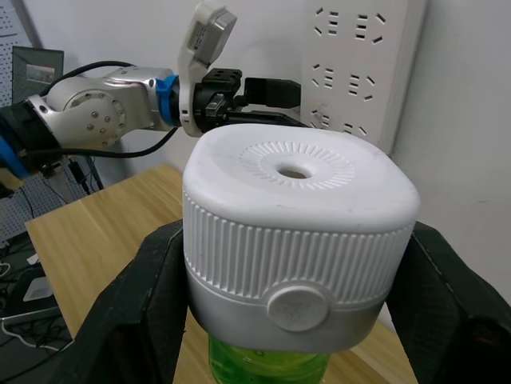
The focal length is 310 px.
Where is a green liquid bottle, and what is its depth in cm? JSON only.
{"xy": [267, 364], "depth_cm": 8.2}
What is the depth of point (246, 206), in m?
0.060
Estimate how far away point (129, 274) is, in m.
0.066
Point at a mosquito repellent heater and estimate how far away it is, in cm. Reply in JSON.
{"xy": [300, 236], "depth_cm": 6.1}
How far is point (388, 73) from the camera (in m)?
0.216
